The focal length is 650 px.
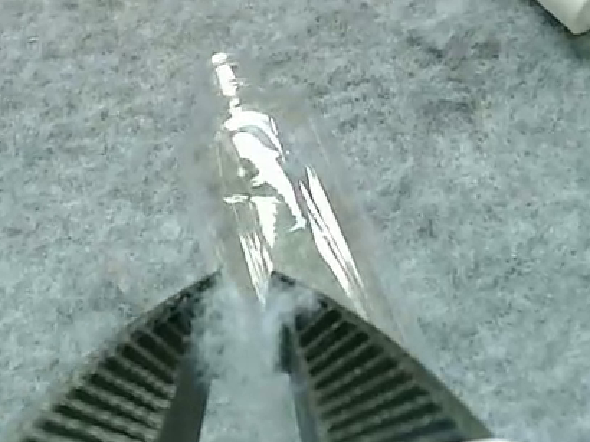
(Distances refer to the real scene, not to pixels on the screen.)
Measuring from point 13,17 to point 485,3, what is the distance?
0.162 metres

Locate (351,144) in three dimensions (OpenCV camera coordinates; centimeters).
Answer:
(1.7, -2.3, 19.5)

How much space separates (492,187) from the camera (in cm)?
18.7

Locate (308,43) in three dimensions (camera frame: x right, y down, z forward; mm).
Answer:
(4, -58, 211)

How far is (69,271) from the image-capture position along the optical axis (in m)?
0.184

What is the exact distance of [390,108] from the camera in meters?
0.199

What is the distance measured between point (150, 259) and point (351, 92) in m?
0.080

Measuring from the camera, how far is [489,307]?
0.174m

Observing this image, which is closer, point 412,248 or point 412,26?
point 412,248

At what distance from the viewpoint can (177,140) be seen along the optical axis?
19.9cm

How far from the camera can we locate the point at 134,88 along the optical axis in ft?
0.682

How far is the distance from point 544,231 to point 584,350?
0.032 meters

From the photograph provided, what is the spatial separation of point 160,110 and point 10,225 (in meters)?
0.057

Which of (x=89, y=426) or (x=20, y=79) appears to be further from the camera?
(x=20, y=79)

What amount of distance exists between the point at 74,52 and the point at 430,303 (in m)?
0.142

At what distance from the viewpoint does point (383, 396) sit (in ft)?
0.315

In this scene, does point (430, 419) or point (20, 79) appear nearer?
point (430, 419)

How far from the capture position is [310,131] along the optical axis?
0.647 feet

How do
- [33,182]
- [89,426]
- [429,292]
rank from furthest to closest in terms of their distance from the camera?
[33,182] > [429,292] > [89,426]

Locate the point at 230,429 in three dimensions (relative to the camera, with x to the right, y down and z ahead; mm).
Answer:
(-16, 52, 165)

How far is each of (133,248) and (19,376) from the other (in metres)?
0.045

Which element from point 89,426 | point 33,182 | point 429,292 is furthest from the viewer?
point 33,182

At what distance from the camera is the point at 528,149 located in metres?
0.191
